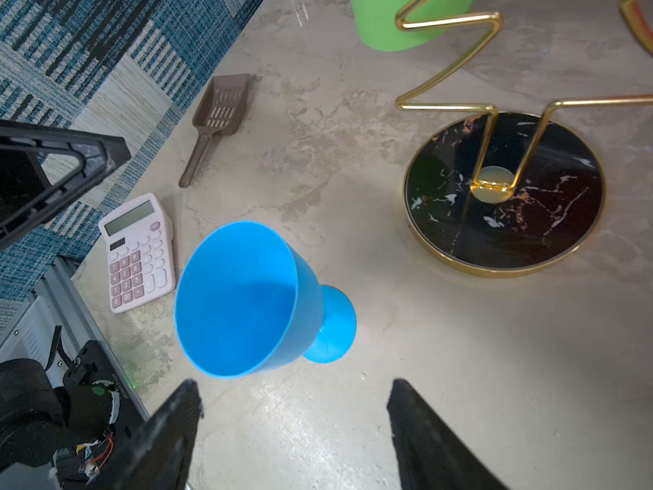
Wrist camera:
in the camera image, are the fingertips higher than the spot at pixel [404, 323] no
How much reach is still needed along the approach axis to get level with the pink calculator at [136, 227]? ~0.333 metres
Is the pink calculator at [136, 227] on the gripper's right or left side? left
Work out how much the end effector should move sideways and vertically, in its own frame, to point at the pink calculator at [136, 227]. left 0.237 metres and down 0.092 metres
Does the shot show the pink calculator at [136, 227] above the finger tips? yes
